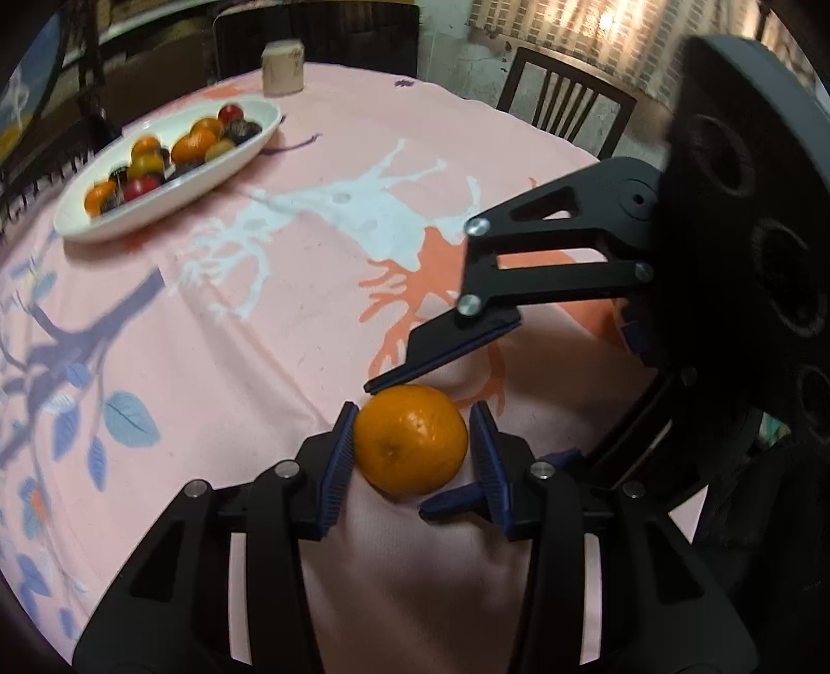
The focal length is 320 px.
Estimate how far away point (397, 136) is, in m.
0.28
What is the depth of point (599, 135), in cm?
98.1
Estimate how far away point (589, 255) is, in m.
0.21
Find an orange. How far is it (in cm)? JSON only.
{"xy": [410, 431], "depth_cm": 9.6}
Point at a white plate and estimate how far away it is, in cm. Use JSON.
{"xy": [254, 106], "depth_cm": 25.8}
